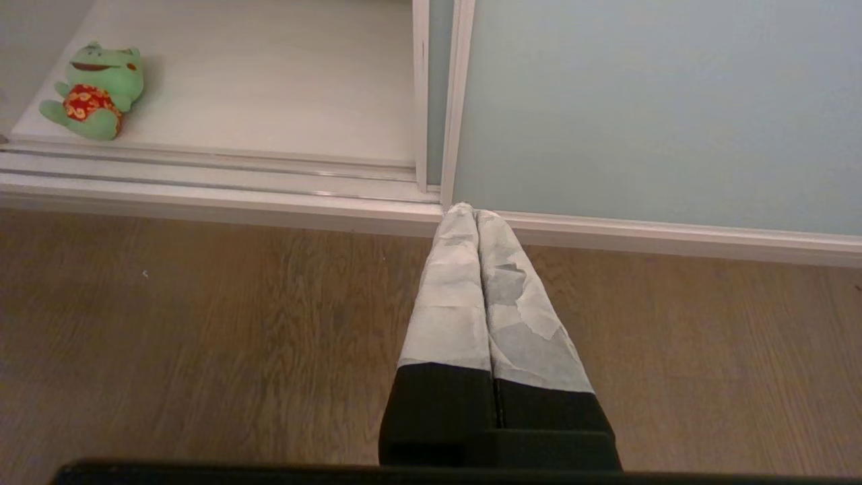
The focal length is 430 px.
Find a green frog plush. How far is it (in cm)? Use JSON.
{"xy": [100, 93], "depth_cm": 73.8}
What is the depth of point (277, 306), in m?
0.74
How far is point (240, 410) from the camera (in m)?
0.67
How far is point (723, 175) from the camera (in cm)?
63.5
